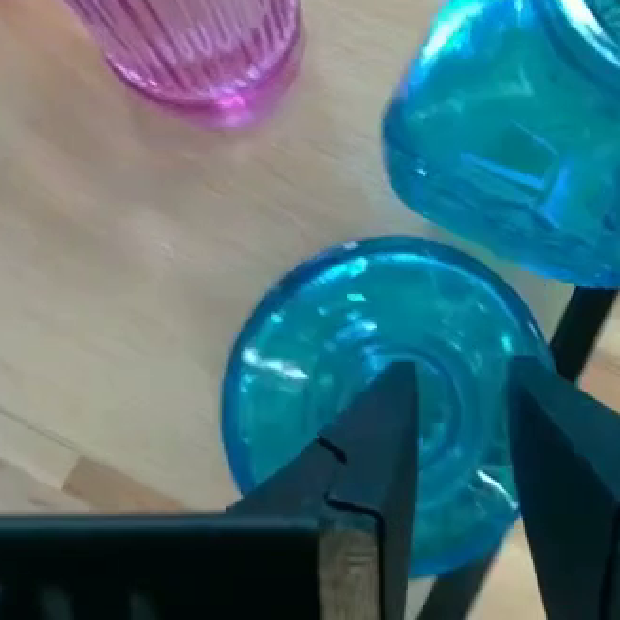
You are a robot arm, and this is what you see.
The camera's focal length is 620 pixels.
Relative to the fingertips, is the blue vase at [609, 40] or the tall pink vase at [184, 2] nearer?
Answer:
The blue vase
